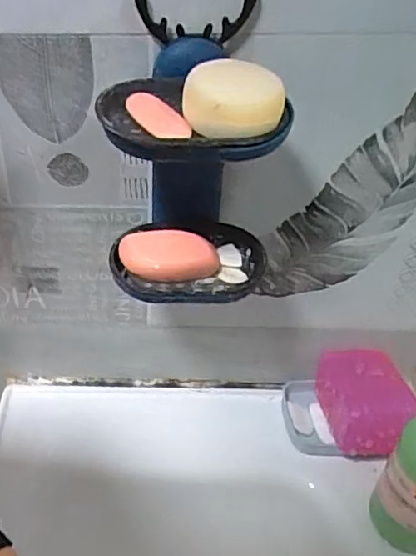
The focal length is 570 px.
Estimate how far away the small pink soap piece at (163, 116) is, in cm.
38.0
